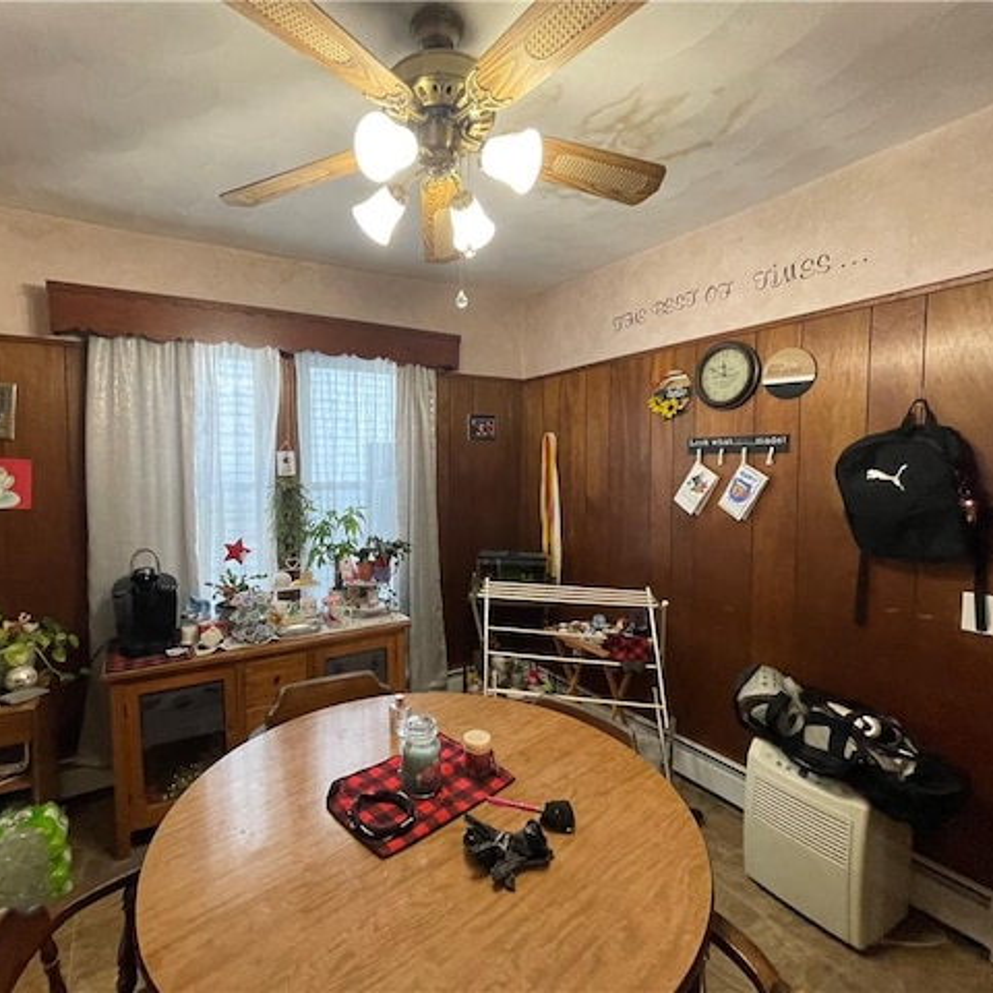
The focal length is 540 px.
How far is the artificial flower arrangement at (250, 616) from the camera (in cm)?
235.9
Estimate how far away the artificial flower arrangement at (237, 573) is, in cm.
257.8
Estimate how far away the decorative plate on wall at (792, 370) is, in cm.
211.7
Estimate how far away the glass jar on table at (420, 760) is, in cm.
129.6
